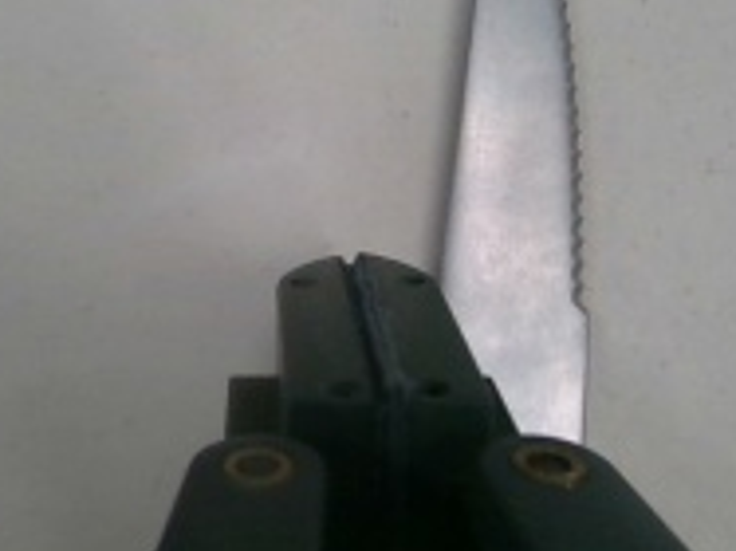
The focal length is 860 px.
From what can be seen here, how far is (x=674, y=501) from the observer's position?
119 mm

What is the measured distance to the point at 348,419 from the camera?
0.077 meters

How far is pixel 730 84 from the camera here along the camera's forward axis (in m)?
0.127

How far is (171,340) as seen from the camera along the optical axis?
121 millimetres

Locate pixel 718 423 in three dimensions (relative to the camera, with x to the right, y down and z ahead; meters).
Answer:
(0.046, 0.020, 0.120)

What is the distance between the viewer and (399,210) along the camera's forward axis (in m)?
0.124

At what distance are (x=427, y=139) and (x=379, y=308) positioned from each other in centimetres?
4.2

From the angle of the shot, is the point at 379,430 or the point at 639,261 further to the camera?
the point at 639,261

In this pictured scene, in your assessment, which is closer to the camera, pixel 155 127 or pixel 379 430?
pixel 379 430

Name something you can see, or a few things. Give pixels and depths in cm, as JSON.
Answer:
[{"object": "serrated knife", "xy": [517, 179], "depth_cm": 12.5}]

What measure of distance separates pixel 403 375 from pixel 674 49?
74 millimetres

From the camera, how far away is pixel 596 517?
67 mm

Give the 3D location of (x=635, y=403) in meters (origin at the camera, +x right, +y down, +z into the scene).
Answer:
(0.036, 0.017, 0.121)

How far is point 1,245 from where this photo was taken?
123mm

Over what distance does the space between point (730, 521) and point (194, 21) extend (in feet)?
0.337

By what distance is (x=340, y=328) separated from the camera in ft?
0.290

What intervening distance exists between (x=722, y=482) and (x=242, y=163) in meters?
0.079
